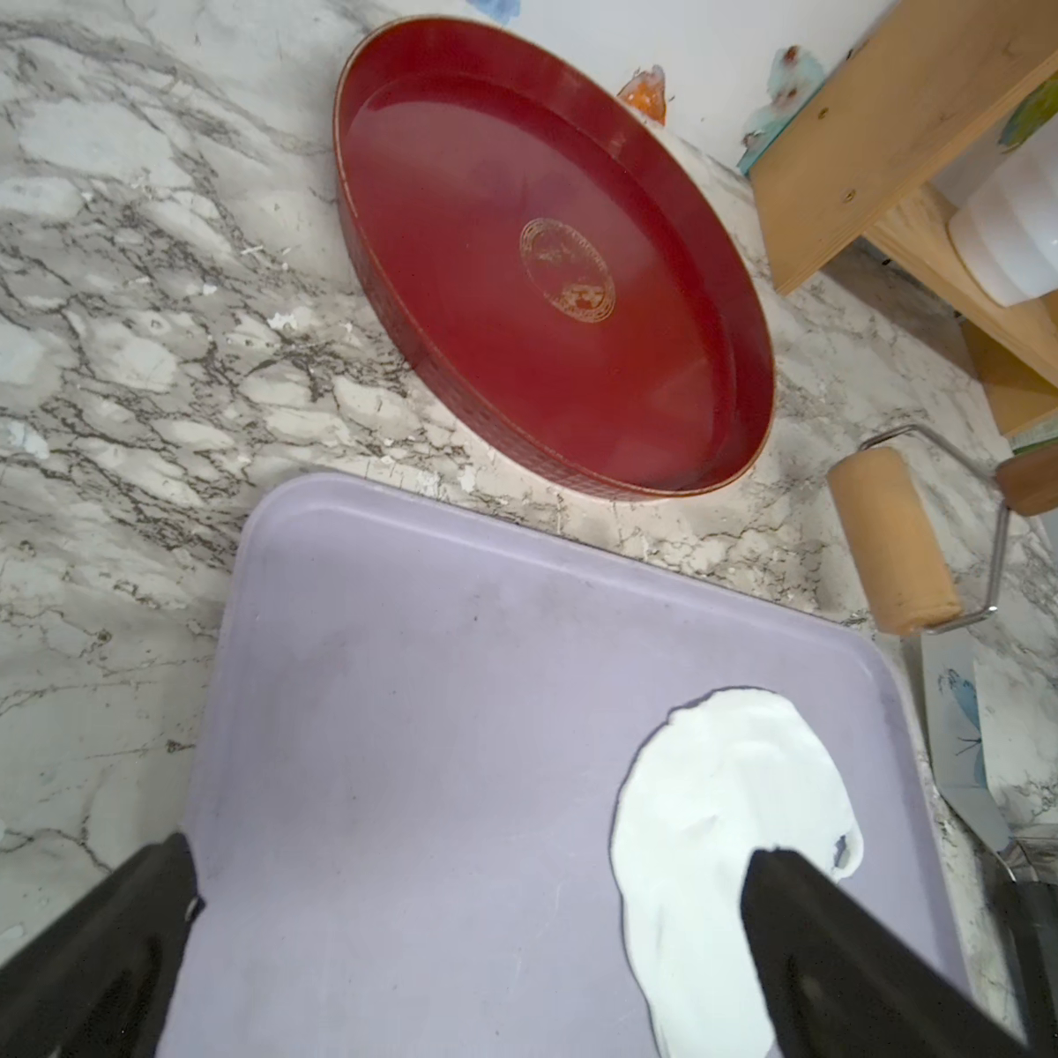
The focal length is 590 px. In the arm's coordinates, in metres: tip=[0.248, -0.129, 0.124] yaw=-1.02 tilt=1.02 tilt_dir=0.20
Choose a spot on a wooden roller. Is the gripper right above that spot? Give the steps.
Wooden roller: pixel (893, 540)
Spot straight below the gripper: (294, 865)
Error right in the image ≈ 0.279 m
Error up in the image ≈ 0.139 m
Image right, in the arm's axes = (cos(yaw), sin(yaw)) = (cos(-1.02), sin(-1.02)) = (0.523, -0.852)
Image up, in the arm's axes = (-sin(yaw), cos(yaw)) = (0.852, 0.523)
Move = error right × image right + error up × image up = 0.279 × (0.523, -0.852) + 0.139 × (0.852, 0.523) = (0.264, -0.165) m
Target = tip + move = (0.248, -0.129) + (0.264, -0.165) = (0.512, -0.294) m
Length of the move = √(0.264² + (-0.165)²) = 0.311 m
Lined up (within 0.02 m)? 0.311 ≥ 0.02, so no
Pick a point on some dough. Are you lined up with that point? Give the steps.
Dough: pixel (726, 796)
Spot straight below the gripper: (294, 865)
Error right in the image ≈ 0.193 m
Error up in the image ≈ 0.024 m
Image right, in the arm's axes = (cos(yaw), sin(yaw)) = (cos(-1.02), sin(-1.02)) = (0.523, -0.852)
Image up, in the arm's axes = (-sin(yaw), cos(yaw)) = (0.852, 0.523)
Move = error right × image right + error up × image up = 0.193 × (0.523, -0.852) + 0.024 × (0.852, 0.523) = (0.121, -0.152) m
Target = tip + move = (0.248, -0.129) + (0.121, -0.152) = (0.369, -0.281) m
Length of the move = √(0.121² + (-0.152)²) = 0.194 m
Lined up (within 0.02 m)? 0.194 ≥ 0.02, so no
